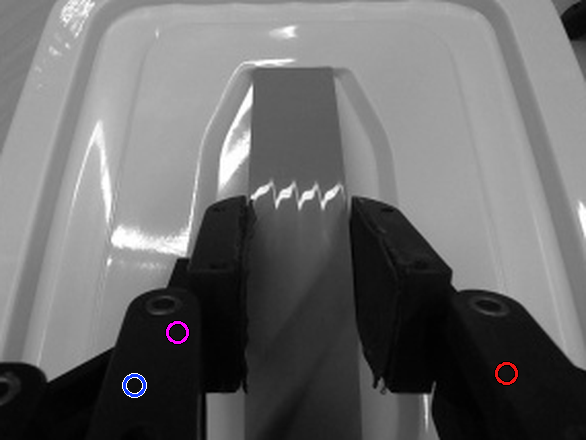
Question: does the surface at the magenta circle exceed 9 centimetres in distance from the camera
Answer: No

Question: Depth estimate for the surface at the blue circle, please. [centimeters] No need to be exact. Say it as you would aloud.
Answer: Five centimetres

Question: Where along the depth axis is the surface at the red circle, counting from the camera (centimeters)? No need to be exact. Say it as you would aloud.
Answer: Six centimetres

